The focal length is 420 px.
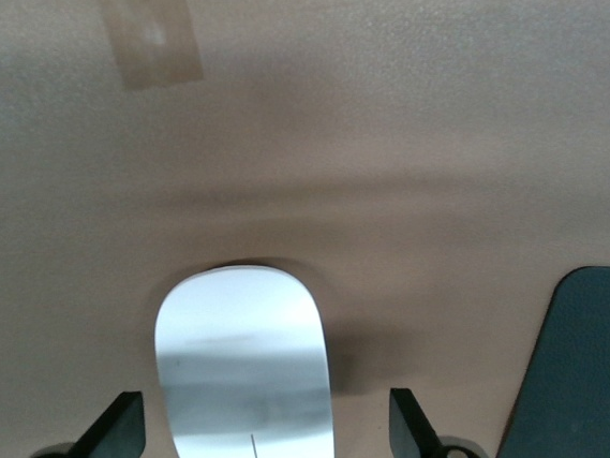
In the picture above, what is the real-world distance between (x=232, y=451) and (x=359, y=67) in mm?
148

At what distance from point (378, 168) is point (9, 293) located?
0.448ft

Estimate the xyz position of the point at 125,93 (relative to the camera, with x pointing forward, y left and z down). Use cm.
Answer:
(12.4, 5.4, -4.0)

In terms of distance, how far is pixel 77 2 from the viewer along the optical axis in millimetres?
114

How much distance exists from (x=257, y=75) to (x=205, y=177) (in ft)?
0.117

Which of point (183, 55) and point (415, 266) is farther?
point (415, 266)

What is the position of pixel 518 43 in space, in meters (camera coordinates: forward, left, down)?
(0.127, -0.064, -0.056)

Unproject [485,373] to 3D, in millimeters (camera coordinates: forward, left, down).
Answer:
(172, -75, 60)

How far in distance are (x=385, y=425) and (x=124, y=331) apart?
0.379 feet

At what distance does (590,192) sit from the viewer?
147 millimetres

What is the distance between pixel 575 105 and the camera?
0.444 ft

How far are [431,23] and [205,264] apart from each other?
10.5 centimetres

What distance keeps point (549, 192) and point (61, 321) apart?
18.1cm

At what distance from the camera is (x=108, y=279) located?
14.5cm

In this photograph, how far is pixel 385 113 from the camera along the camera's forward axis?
132mm

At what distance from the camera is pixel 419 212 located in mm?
144

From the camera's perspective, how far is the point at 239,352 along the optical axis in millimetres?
146

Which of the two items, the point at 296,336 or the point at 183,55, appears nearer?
the point at 183,55

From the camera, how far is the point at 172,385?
0.149 m

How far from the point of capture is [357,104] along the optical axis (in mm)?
130
